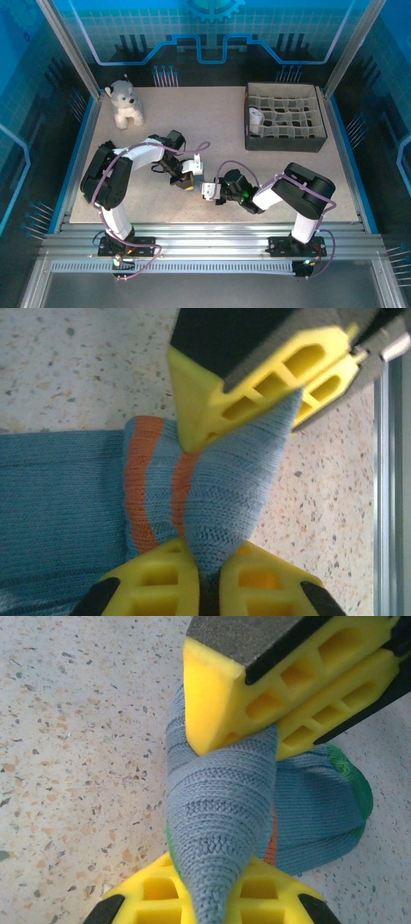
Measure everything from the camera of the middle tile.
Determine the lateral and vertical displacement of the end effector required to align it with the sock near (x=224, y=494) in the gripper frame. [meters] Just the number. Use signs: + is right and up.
(0.005, 0.030)
